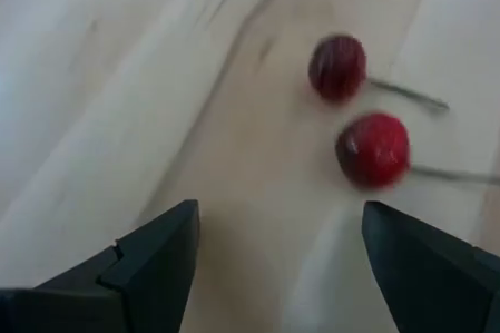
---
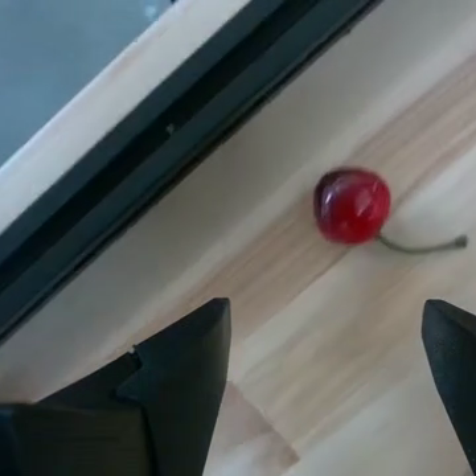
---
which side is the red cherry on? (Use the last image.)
right

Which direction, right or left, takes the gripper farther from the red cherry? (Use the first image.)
left

